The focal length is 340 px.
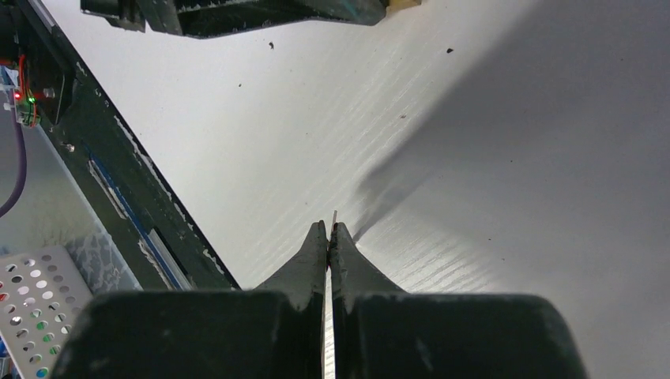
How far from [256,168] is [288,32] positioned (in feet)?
0.268

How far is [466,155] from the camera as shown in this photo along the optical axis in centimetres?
14.5

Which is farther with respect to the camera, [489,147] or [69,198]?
[69,198]

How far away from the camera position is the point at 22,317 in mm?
341

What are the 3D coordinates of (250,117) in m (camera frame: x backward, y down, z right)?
(-0.208, -0.045, -0.051)

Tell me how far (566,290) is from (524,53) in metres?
0.095

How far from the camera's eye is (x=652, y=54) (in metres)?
0.108

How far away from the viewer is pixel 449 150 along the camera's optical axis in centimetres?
14.9

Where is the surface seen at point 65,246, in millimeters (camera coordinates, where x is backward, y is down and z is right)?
(-414, 69, -328)

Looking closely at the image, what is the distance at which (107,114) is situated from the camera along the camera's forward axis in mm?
298

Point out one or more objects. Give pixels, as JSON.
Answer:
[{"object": "thin metal key", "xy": [335, 215]}]

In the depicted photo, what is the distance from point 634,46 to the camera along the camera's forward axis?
0.362ft

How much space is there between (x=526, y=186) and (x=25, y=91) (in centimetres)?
46.7

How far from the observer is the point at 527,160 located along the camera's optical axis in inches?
5.25

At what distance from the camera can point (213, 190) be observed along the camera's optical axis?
9.50 inches

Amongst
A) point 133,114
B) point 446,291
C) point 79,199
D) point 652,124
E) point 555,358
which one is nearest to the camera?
point 555,358

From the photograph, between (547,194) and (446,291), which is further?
(446,291)

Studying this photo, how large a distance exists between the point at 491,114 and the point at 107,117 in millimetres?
309
